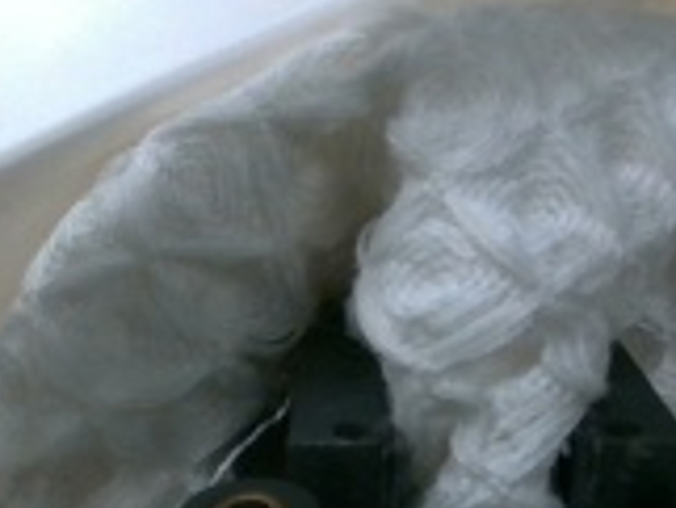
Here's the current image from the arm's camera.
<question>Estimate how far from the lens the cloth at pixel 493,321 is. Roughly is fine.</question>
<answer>Approximately 0.08 meters.</answer>
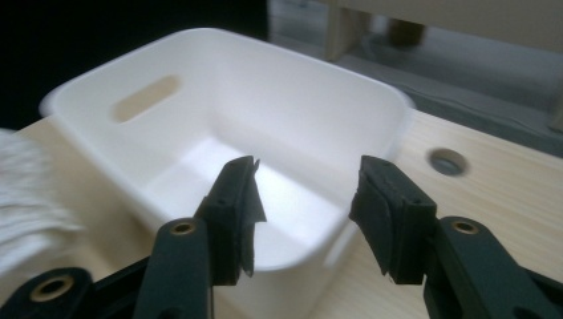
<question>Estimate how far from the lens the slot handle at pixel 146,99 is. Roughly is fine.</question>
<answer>Approximately 0.48 meters.</answer>
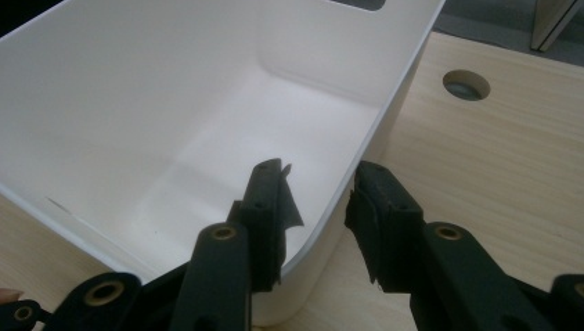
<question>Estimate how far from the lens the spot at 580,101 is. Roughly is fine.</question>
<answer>Approximately 0.31 meters.</answer>
